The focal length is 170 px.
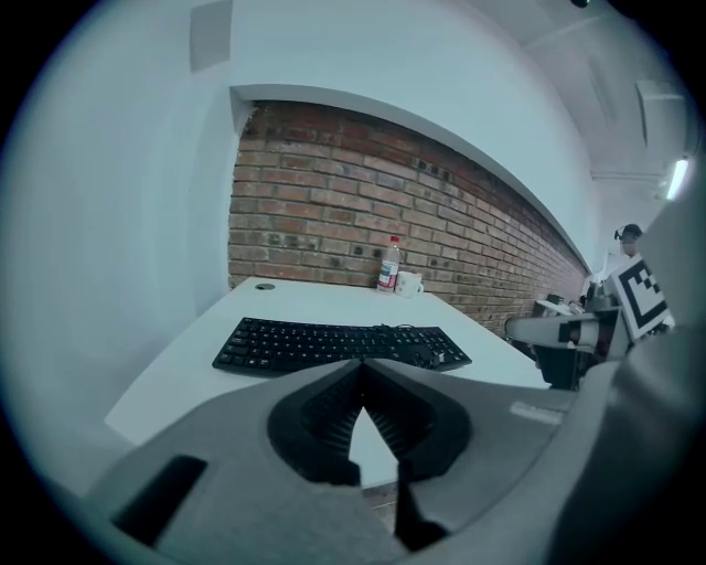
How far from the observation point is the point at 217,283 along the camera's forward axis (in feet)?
1.64

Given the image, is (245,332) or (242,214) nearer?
(245,332)

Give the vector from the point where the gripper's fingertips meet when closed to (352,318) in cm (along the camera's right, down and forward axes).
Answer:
(-1.9, 4.1, 30.7)

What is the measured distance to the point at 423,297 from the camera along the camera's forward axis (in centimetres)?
67.8

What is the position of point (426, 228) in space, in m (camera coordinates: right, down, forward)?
(0.300, -0.227, 0.675)

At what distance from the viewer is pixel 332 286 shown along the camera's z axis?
2.072ft

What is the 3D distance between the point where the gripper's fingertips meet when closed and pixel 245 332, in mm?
240

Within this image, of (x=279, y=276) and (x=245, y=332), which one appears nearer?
(x=245, y=332)

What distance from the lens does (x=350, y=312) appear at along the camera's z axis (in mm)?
444

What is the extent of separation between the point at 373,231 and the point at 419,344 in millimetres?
463

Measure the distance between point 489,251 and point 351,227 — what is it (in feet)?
2.58

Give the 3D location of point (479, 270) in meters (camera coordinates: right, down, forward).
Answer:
(0.681, -0.058, 0.809)

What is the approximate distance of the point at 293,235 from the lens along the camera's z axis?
0.57 metres

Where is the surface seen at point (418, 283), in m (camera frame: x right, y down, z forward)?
(0.242, 0.007, 0.633)

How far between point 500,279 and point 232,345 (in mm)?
1294

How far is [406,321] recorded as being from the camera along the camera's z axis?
0.44m

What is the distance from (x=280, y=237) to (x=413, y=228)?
1.722 feet

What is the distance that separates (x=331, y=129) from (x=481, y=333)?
0.85 m

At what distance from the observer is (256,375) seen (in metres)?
0.19

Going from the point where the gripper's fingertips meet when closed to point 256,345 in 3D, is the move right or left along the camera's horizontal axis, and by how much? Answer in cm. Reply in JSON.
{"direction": "left", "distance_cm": 16.2}

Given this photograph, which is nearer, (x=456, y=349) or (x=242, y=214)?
(x=456, y=349)

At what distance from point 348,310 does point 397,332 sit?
166 millimetres

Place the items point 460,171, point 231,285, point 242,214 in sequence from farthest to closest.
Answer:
point 460,171 > point 231,285 > point 242,214

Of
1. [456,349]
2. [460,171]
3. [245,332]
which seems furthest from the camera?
[460,171]

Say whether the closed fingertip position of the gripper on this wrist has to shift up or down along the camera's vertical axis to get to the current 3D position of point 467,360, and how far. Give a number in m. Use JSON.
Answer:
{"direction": "down", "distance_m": 0.098}

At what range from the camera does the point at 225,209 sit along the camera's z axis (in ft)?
1.56

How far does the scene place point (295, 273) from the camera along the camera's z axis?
2.009 feet
